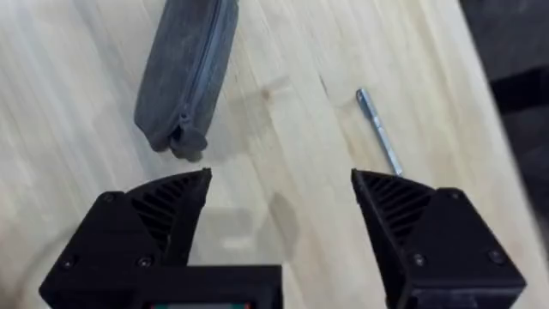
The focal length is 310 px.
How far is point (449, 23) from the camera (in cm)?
53.0
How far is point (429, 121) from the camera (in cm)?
49.5
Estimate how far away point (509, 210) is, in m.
0.549
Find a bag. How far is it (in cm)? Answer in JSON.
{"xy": [185, 69], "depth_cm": 28.0}
